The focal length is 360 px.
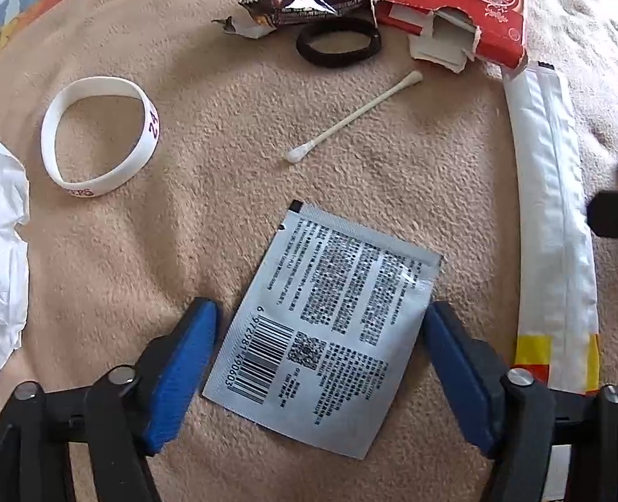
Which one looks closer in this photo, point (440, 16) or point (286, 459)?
point (286, 459)

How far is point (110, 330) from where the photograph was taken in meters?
0.114

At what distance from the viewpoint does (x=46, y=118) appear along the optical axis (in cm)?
13.1

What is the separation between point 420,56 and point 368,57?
0.026m

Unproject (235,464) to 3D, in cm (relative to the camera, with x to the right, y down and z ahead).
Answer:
(-2.5, 7.3, 10.3)

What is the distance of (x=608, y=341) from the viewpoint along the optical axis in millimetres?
109

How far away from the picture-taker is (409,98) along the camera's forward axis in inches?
5.61

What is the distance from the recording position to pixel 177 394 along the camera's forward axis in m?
0.083

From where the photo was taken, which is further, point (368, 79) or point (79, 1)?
point (79, 1)

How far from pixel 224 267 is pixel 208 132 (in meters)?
0.058

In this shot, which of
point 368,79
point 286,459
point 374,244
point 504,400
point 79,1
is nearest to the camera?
point 504,400

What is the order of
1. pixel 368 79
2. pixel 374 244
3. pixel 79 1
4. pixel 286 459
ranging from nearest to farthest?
pixel 286 459 < pixel 374 244 < pixel 368 79 < pixel 79 1

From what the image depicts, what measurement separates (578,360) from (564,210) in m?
0.060

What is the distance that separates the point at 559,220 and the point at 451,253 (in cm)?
4.9

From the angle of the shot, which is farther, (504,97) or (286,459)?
(504,97)

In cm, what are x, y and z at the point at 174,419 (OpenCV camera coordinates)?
(-3.4, 4.3, 7.8)

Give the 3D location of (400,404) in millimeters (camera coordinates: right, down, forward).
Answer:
(30, 52, 109)

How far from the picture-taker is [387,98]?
0.466 feet

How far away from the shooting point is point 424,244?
0.124 metres

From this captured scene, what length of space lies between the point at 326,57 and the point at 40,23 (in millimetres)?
229

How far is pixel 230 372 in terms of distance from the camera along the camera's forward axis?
0.366 ft

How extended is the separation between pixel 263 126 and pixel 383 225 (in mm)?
63

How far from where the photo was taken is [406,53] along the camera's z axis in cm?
14.9
